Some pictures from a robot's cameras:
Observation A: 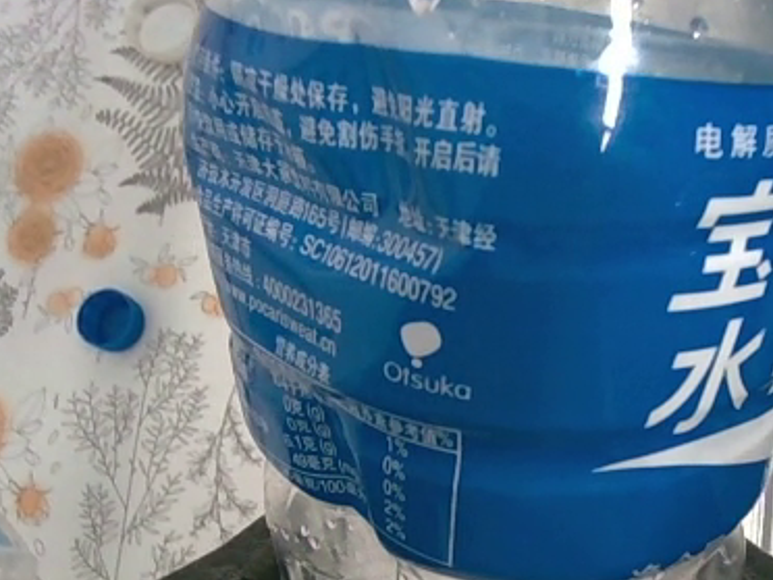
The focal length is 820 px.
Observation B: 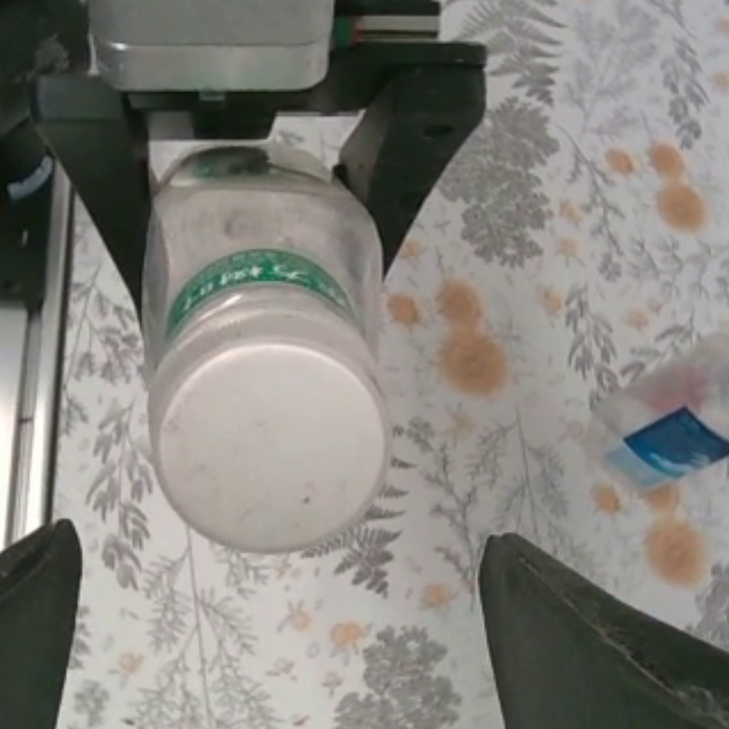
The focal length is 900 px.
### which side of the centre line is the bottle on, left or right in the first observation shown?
right

